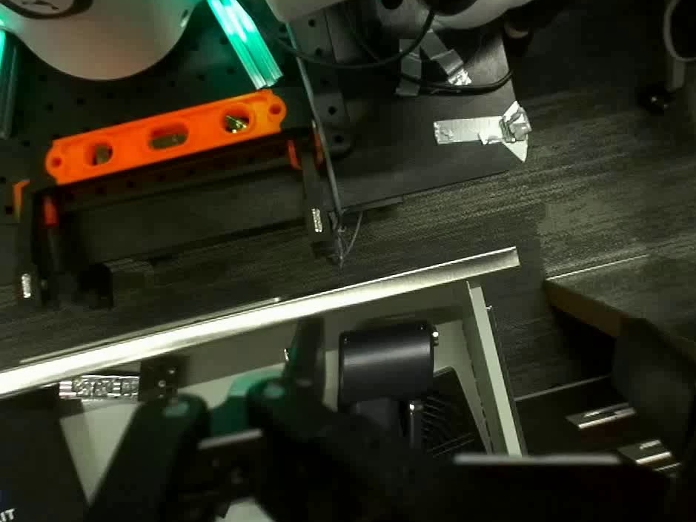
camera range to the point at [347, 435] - 9.3 centimetres
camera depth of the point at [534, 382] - 126.6 centimetres
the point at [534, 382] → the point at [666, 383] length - 121.9 centimetres
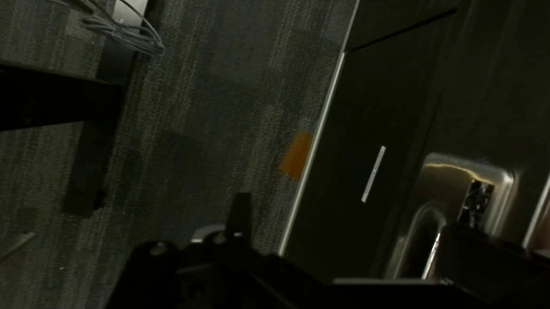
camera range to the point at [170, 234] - 100.5 centimetres
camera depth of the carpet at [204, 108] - 94.8 centimetres
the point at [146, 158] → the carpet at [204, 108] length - 21.1 centimetres
